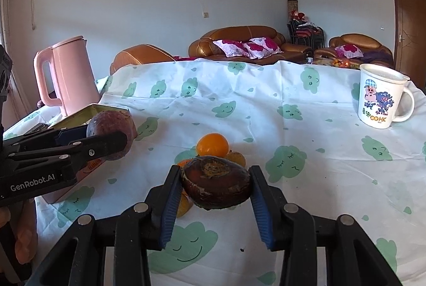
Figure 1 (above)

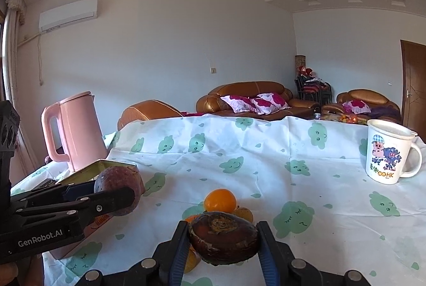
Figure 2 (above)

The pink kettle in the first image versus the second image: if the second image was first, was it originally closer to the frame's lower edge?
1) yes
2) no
1
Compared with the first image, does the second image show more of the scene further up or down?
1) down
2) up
2
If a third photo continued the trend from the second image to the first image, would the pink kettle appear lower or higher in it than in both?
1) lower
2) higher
2
